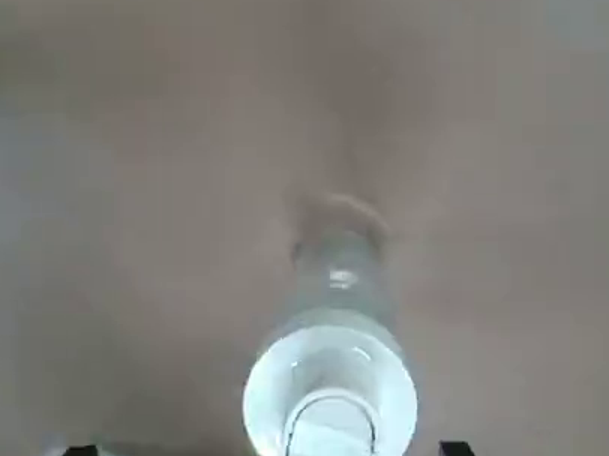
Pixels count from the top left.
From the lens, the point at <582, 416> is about 16.6 in away.
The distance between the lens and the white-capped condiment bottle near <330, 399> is 6.6 in.
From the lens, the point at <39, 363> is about 17.3 in away.
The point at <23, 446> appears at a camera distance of 17.8 in.
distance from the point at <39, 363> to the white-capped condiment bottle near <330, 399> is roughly 13.7 in
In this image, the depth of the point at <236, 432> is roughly 17.3 in.
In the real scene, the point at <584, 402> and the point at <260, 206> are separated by 10.9 in, point to point.
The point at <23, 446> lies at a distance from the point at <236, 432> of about 6.7 in.
